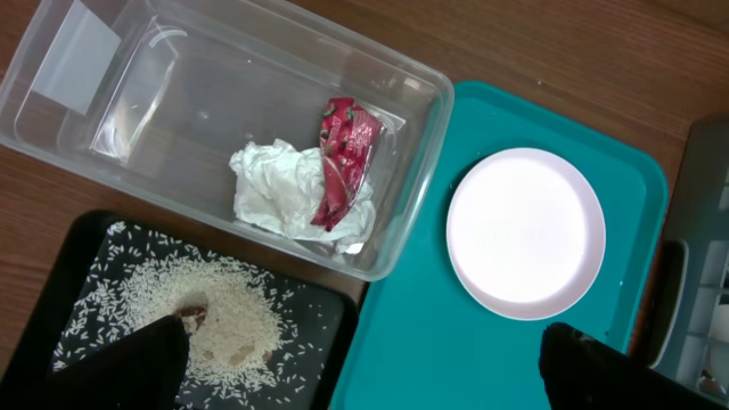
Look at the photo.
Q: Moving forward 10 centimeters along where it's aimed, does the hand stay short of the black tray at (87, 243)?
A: Yes.
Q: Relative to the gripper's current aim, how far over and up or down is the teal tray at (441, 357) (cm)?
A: Right by 8.2 centimeters, down by 24.8 centimeters.
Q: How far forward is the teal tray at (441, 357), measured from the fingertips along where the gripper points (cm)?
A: 21.5 centimeters.
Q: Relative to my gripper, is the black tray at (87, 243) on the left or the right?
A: Left.
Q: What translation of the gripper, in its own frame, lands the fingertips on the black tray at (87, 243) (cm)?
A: Left by 26.7 centimeters, down by 11.5 centimeters, forward by 22.9 centimeters.
